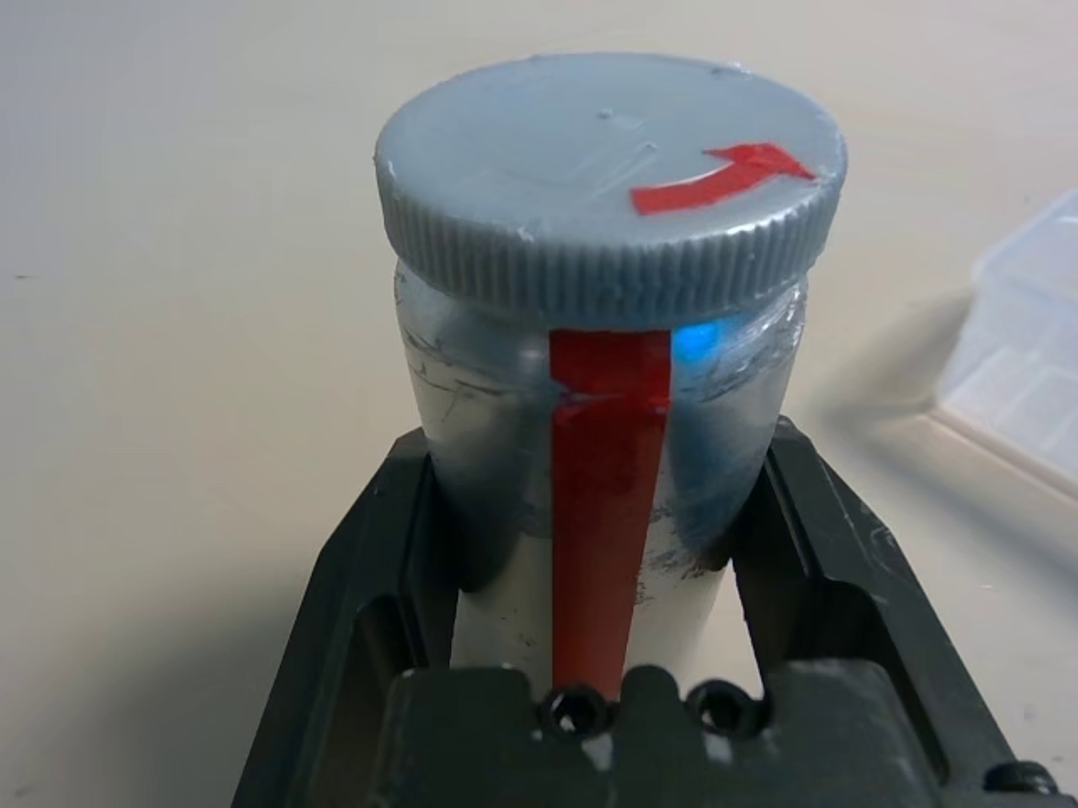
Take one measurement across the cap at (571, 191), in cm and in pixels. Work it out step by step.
Real size ≈ 4.7 cm
Opposite edges: (379, 191), (837, 191)
Apparent size = 837 - 379 = 458 px
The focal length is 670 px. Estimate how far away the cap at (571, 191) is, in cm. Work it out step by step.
Distance from the camera = focal length × real size / apparent size = 670 × 4.7 / 458 = 6.9 cm
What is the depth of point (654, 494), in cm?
8.0
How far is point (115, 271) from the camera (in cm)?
23.5
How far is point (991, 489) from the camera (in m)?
0.182
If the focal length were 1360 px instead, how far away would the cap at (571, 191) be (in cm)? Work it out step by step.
Distance from the camera = focal length × real size / apparent size = 1360 × 4.7 / 458 = 14.0 cm
